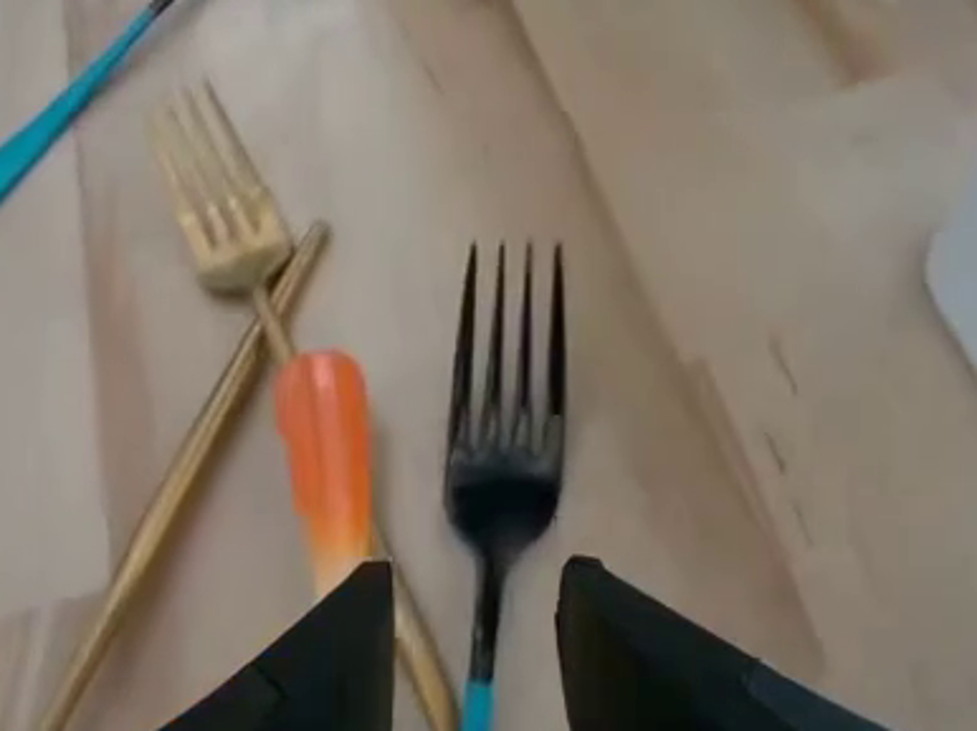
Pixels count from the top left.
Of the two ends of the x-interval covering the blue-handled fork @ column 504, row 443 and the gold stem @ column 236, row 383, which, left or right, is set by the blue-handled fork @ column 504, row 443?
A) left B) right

B

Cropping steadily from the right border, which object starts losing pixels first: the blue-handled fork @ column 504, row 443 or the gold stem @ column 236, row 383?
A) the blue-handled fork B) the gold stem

A

